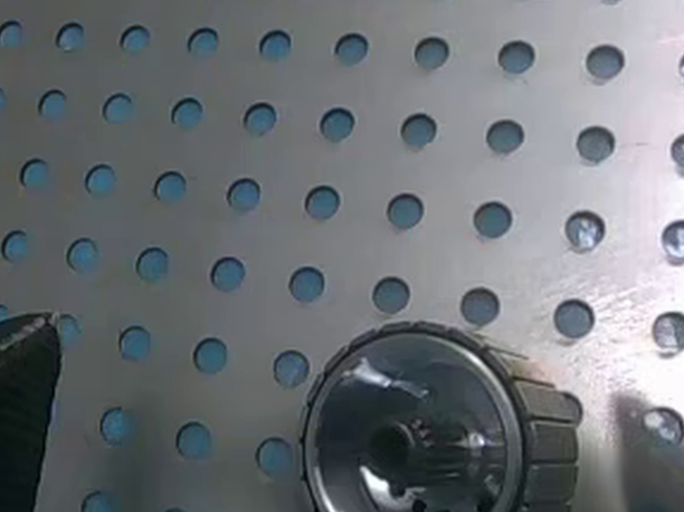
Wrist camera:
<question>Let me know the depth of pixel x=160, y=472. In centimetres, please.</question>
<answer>Maybe 15.9 cm.</answer>
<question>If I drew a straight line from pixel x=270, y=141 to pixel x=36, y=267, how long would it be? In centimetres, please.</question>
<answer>5.1 cm or so.</answer>
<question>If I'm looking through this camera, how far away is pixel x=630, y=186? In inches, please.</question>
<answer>That's 6.1 in.</answer>
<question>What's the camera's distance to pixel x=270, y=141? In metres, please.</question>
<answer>It's 0.171 m away.</answer>
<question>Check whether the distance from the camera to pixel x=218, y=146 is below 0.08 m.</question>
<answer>no</answer>
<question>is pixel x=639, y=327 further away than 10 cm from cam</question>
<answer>yes</answer>
